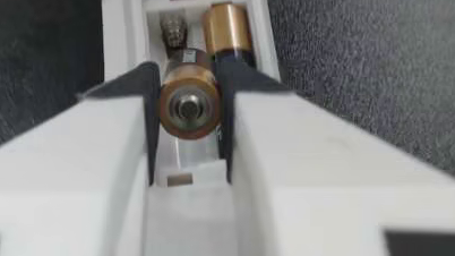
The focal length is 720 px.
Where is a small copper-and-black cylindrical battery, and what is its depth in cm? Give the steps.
Location: (228, 35)
Endpoints: (205, 40), (249, 32)
Span in the image = √((249 - 205)² + (40 - 32)²) = 45 px
Actual span ≈ 1.3 cm
Distance = focal length × actual span / span in the image = 720 × 1.3 / 45 = 20.8 cm
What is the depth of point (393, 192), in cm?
6.7
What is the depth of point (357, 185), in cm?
6.8
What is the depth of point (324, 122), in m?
0.088
